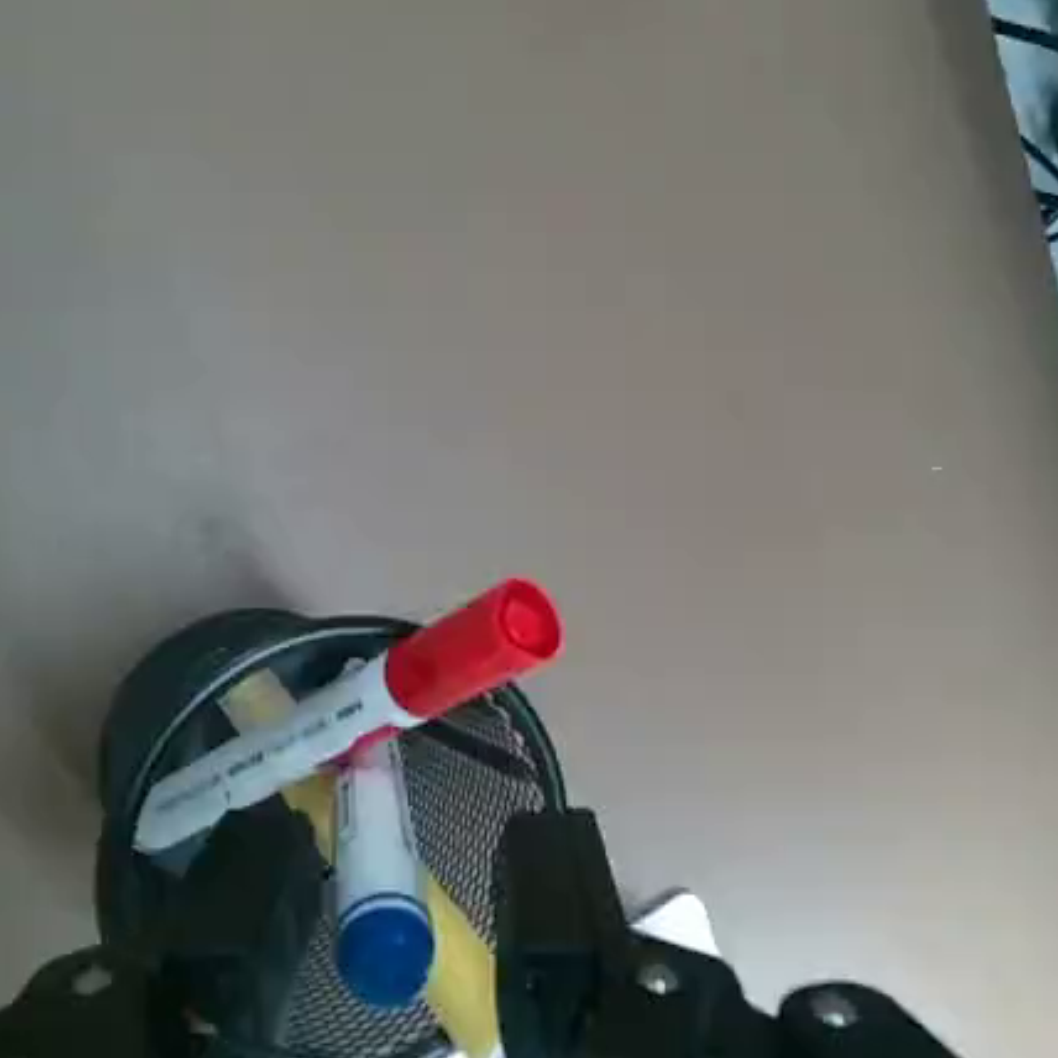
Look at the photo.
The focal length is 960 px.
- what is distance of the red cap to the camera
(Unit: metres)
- ~0.152 m
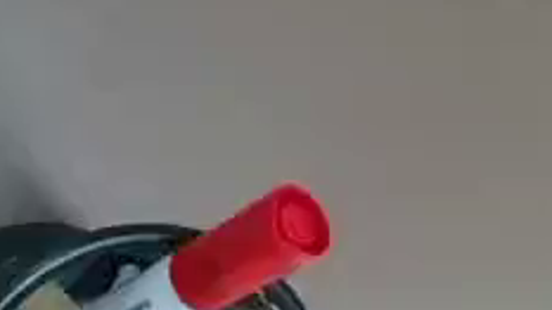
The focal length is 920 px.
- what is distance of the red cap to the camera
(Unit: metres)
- ~0.162 m
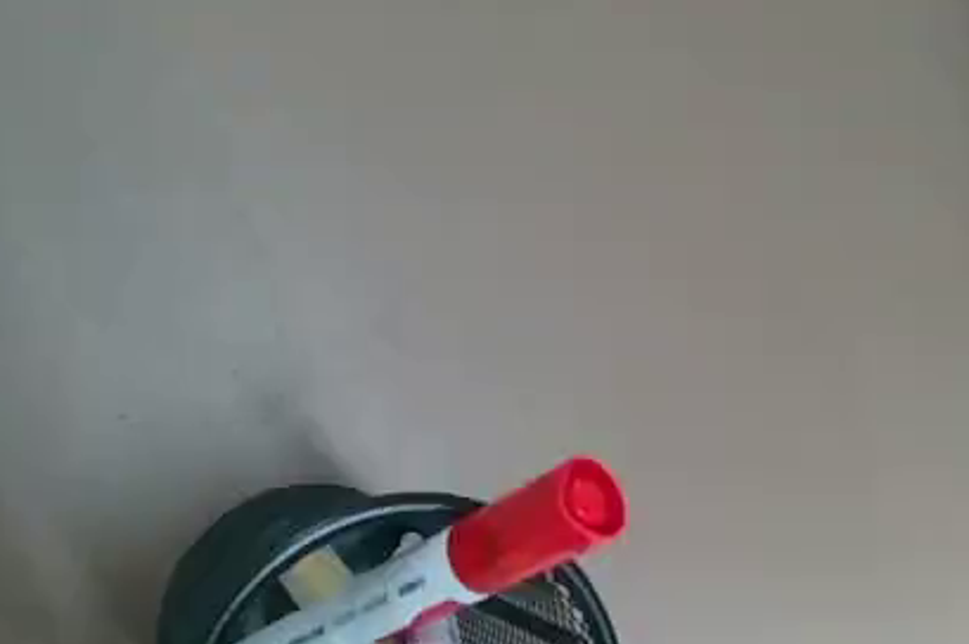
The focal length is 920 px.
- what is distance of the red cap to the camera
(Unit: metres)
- ~0.145 m
